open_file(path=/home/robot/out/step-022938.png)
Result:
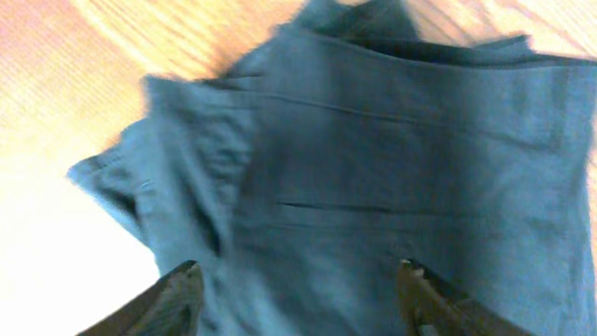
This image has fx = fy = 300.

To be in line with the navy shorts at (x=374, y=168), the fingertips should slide 5.5 cm right.
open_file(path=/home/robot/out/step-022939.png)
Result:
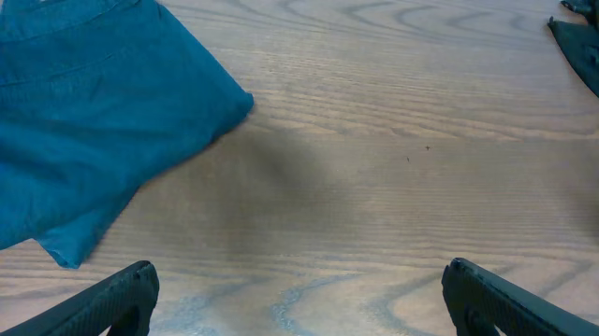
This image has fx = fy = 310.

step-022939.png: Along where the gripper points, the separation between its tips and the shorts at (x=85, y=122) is 21.8 cm.
